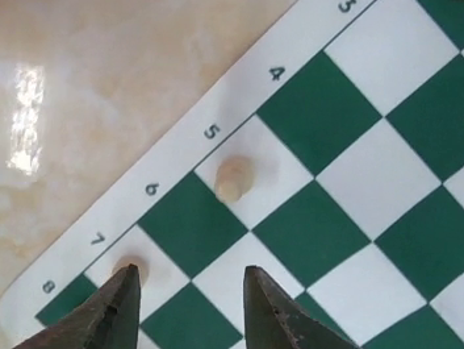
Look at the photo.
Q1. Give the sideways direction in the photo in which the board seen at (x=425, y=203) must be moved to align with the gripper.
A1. left

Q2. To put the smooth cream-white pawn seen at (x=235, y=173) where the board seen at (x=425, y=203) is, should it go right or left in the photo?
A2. right

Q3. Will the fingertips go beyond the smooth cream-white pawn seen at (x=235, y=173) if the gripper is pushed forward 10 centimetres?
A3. yes

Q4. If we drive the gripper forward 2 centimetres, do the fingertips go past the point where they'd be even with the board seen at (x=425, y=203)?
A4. no

